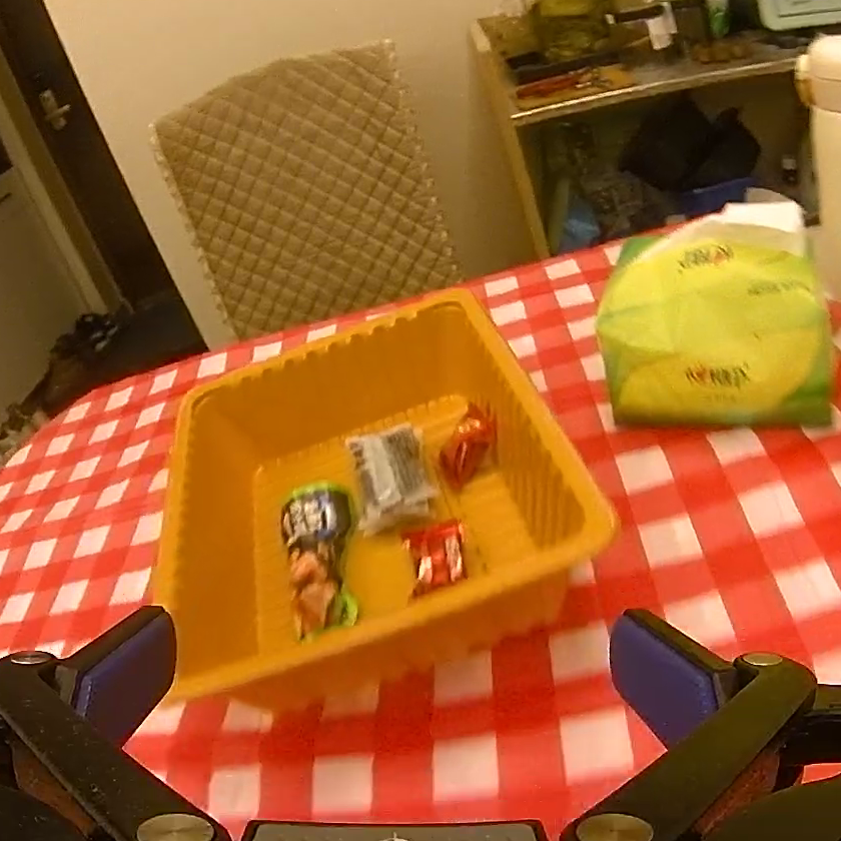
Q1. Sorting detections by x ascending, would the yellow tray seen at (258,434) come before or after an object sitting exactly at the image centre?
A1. before

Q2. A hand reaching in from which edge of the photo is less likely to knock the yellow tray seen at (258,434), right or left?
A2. right

